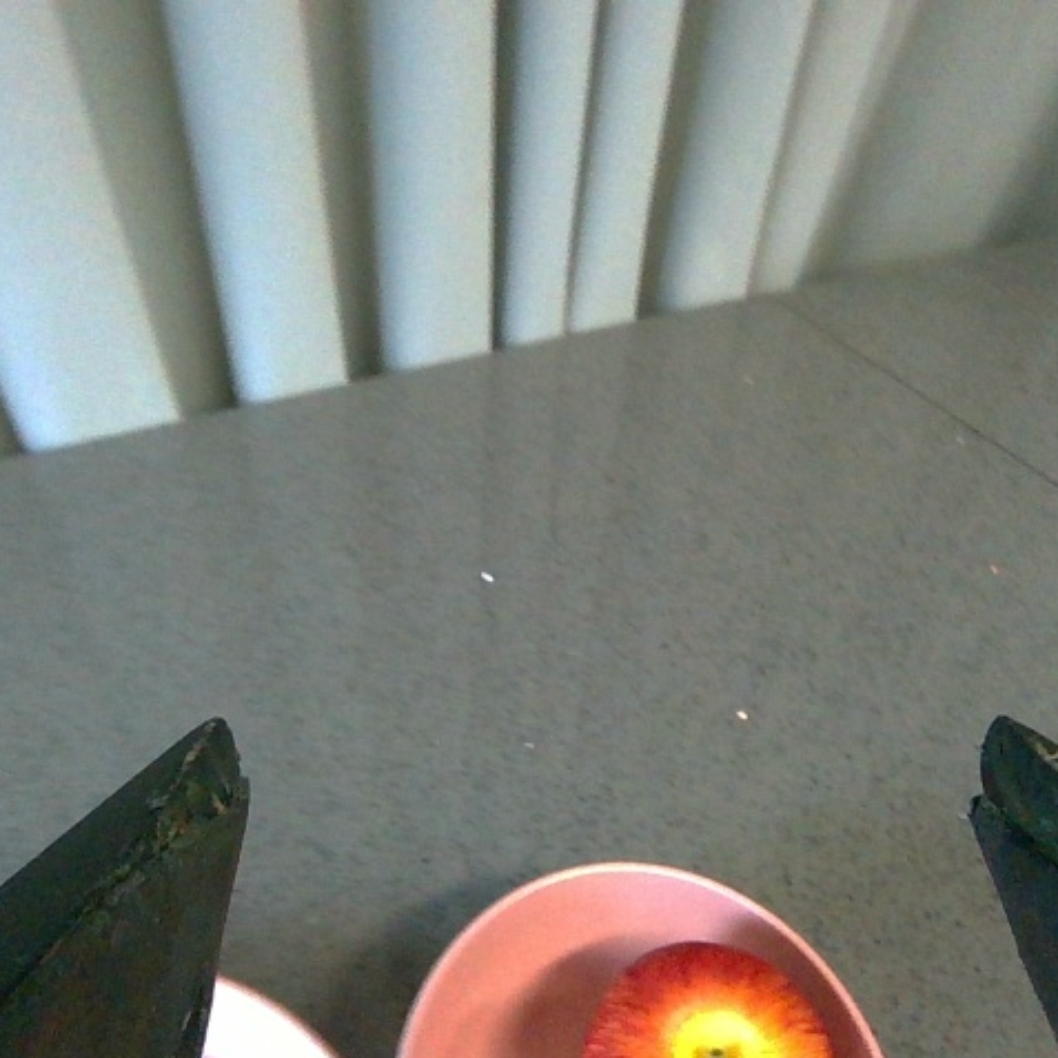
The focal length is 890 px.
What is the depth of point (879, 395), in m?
0.618
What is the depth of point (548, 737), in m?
0.382
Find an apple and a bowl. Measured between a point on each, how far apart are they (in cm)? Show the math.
Apple: at (708, 1014), depth ≈ 23.7 cm
Bowl: at (515, 979), depth ≈ 26.9 cm
Offset in the image plane ≈ 5.2 cm
Depth offset = 26.9 - 23.7 = 3.2 cm
Total distance = √(offset in the image plane² + depth offset²) = √(5.2² + 3.2²) = 6.1 cm
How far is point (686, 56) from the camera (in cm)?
56.6
